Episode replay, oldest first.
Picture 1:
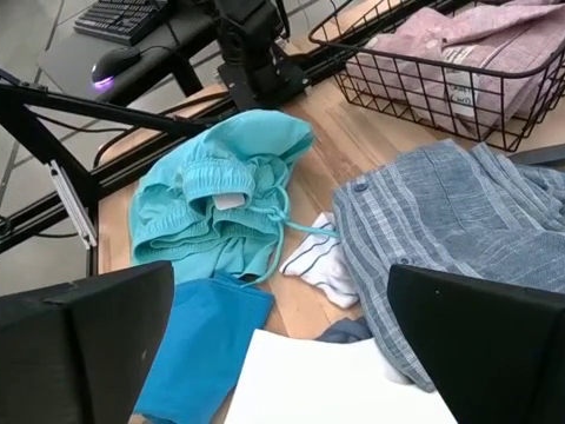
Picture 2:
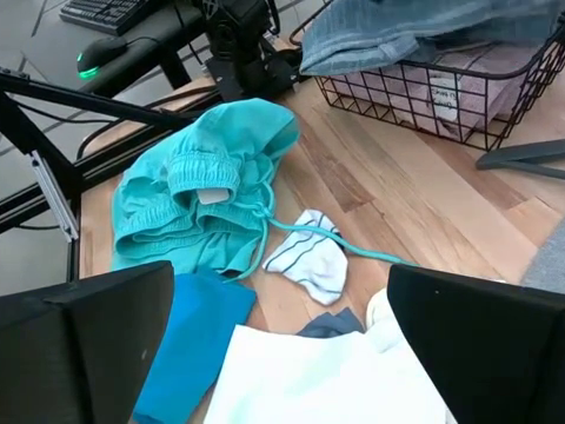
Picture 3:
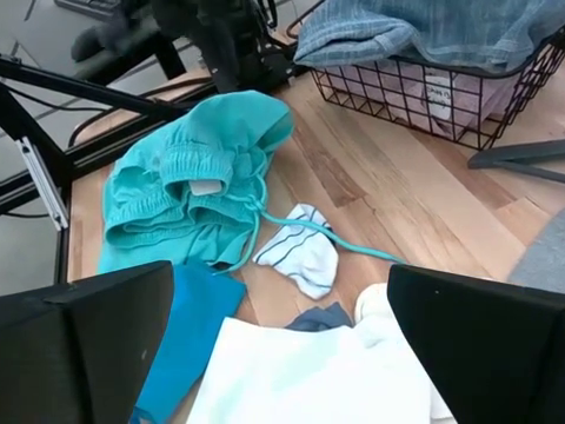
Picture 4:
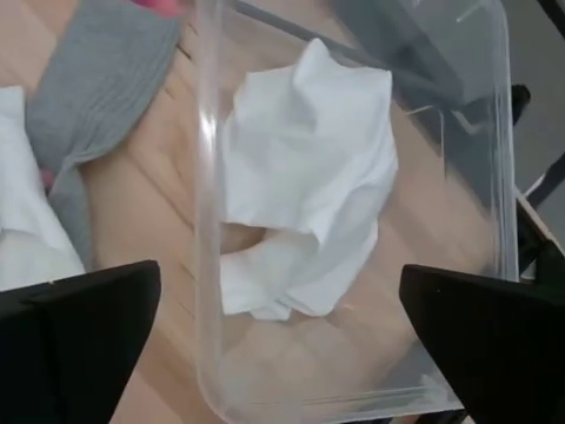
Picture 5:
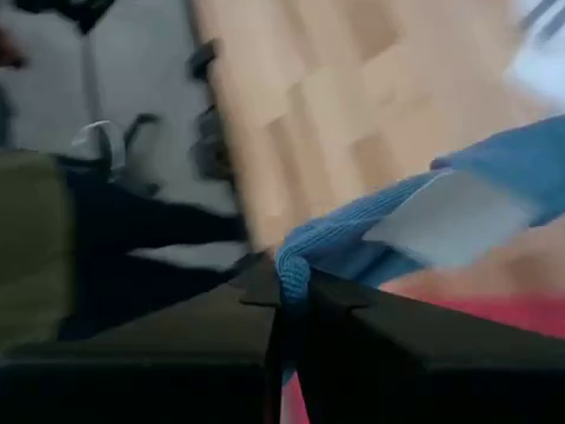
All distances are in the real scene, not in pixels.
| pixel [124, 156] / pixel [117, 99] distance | 38.5 centimeters. |
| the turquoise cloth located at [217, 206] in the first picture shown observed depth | 43.4 centimeters. |
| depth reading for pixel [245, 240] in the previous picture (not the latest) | 33.5 centimeters. |
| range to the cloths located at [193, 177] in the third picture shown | 41.2 centimeters. |
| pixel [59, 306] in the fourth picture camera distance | 6.1 centimeters. |
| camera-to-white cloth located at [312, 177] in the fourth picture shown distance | 26.9 centimeters. |
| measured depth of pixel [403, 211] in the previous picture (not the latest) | 38.5 centimeters. |
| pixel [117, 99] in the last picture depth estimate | 209.9 centimeters. |
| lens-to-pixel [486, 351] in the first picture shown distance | 7.8 centimeters. |
